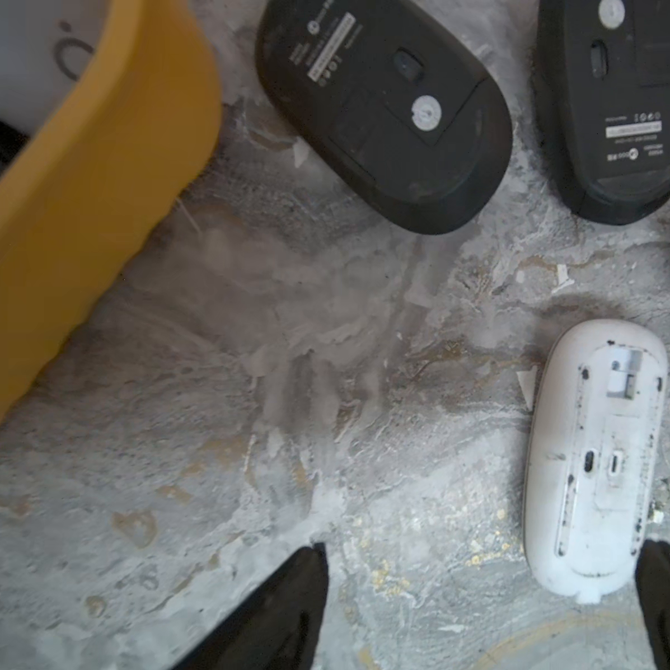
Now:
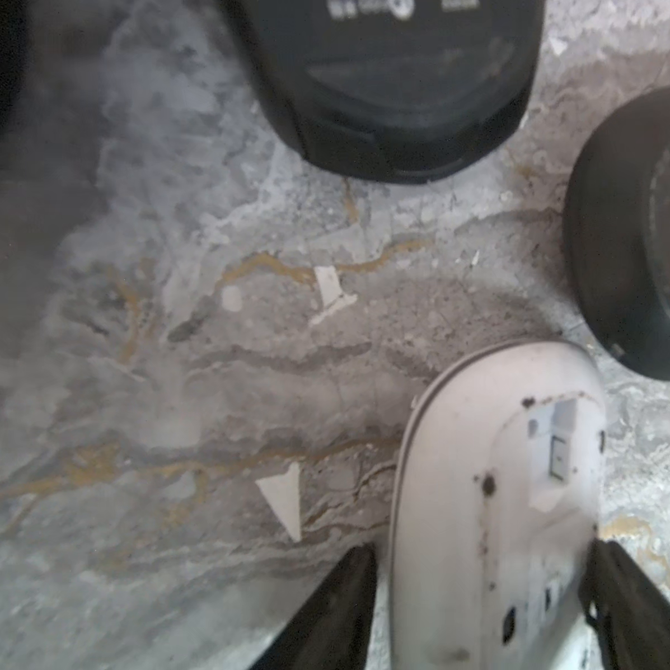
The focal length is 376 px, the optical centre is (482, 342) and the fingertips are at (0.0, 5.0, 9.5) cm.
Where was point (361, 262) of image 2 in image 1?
[578, 263]
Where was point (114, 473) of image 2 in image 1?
[459, 356]
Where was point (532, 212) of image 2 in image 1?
[664, 243]
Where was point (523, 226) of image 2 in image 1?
[659, 250]
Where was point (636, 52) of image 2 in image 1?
out of view
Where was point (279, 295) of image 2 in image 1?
[540, 277]
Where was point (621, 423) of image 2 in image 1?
out of view
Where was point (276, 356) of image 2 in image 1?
[534, 307]
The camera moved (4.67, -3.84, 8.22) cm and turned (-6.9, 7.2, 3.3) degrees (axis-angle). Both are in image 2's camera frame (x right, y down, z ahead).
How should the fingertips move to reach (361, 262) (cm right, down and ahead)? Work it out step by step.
Match in image 1: (578, 263)
Lens distortion: small
Corrected for the turn = (578, 263) rotated by (6.9, -7.2, -3.3) degrees = (525, 213)
Parallax in x = 525 − 361 = 164 px
Pixels from centre = 525 − 482 = 43 px
Depth = (focal length × move right − pixels from centre × move ahead) / parallax = (376 × 4.67 − 43 × 8.22) / 164 = (1755.92 − 353.46) / 164 = 1402.46 / 164 = 8.6 cm
Right of the camera = (x − centre x) × depth / focal length = (361 − 482) × 8.6 / 376 = -2.8 cm
Down from the camera = (y − centre y) × depth / focal length = (262 − 342) × 8.6 / 376 = -1.8 cm
From the fingertips = (right, down, depth) − fingertips = (-2.8, -1.8, 8.6) − (0.0, 5.0, 9.5) = (-2.8, -6.8, -0.9) cm
Is that point where the fingertips would close? no
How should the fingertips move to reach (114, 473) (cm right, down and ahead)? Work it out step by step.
Match in image 1: (459, 356)
Lens distortion: small
Corrected for the turn = (459, 356) rotated by (6.9, -7.2, -3.3) degrees = (410, 313)
Parallax in x = 410 − 114 = 296 px
Pixels from centre = 410 − 482 = -72 px
Depth = (focal length × move right − pixels from centre × move ahead) / parallax = (376 × 4.67 − (-72) × 8.22) / 296 = (1755.92 − (-591.84)) / 296 = 2347.76 / 296 = 7.9 cm
Right of the camera ≈ -7.8 cm
Down from the camera ≈ 2.6 cm
From the fingertips = (right, down, depth) − fingertips = (-7.8, 2.6, 7.9) − (0.0, 5.0, 9.5) = (-7.8, -2.4, -1.6) cm
Is that point where the fingertips would close? no
